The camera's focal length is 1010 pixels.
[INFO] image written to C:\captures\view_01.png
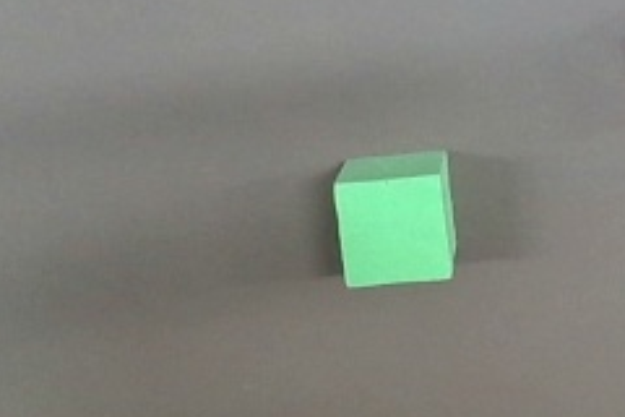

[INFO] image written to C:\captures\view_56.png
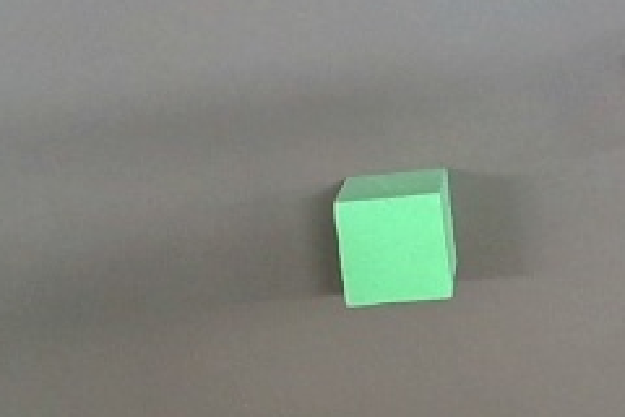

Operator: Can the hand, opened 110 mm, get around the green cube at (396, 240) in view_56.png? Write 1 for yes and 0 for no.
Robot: 1
